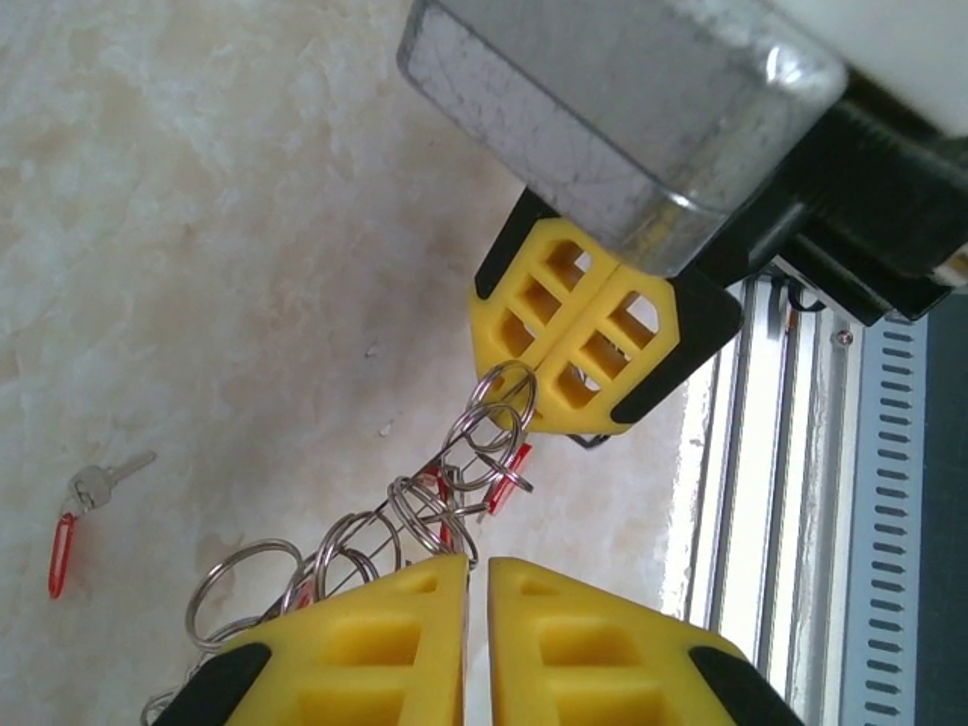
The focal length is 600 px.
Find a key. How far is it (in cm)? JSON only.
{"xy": [93, 484], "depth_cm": 36.5}
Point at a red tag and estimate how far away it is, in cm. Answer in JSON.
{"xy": [65, 525], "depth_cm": 35.4}
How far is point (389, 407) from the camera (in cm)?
37.3
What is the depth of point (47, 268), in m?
0.399
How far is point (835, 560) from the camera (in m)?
0.347
